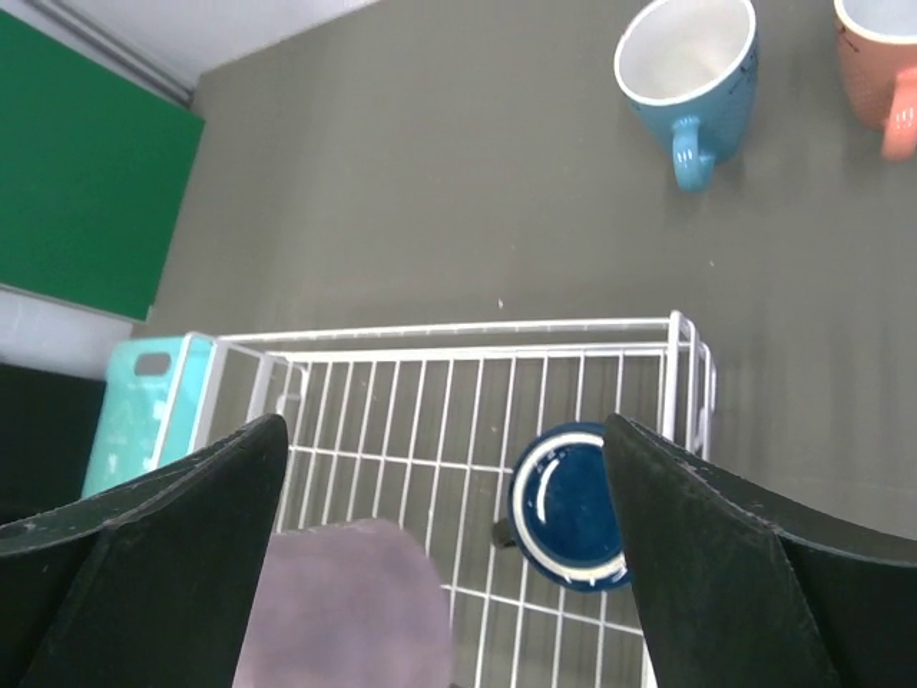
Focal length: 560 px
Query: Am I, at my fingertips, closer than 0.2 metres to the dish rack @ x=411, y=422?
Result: no
